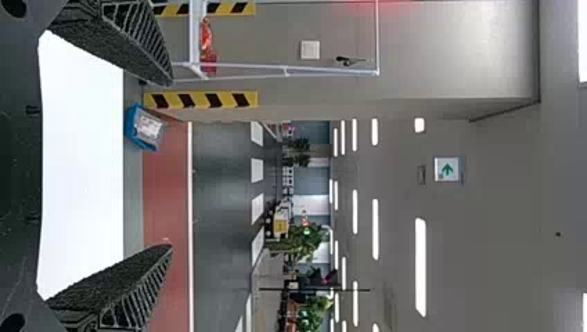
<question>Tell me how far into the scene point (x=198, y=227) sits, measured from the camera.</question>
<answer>Point (x=198, y=227) has a depth from the camera of 330.3 cm.</answer>
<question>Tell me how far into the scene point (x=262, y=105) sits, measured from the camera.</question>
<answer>Point (x=262, y=105) has a depth from the camera of 211.0 cm.</answer>
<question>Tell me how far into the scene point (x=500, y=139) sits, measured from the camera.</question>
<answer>Point (x=500, y=139) has a depth from the camera of 238.4 cm.</answer>
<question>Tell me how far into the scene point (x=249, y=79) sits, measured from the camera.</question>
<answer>Point (x=249, y=79) has a depth from the camera of 204.7 cm.</answer>
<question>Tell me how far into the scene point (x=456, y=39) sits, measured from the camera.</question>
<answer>Point (x=456, y=39) has a depth from the camera of 200.5 cm.</answer>
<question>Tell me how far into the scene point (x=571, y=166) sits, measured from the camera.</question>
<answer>Point (x=571, y=166) has a depth from the camera of 176.3 cm.</answer>
